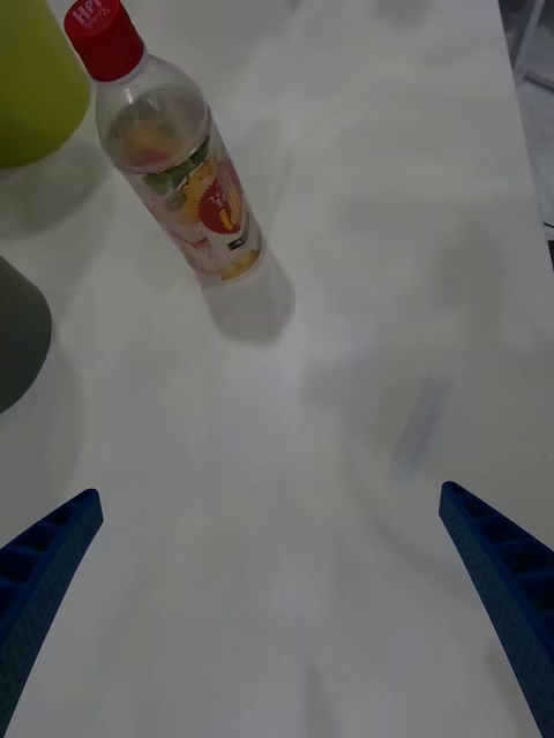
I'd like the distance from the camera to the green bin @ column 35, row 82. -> It's about 17.1 in away.
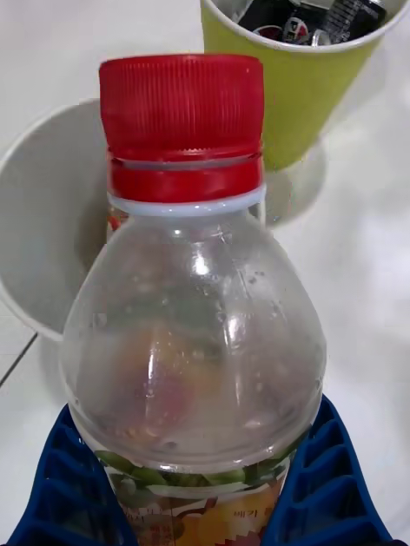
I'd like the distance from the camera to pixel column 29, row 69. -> It's about 21.4 in away.
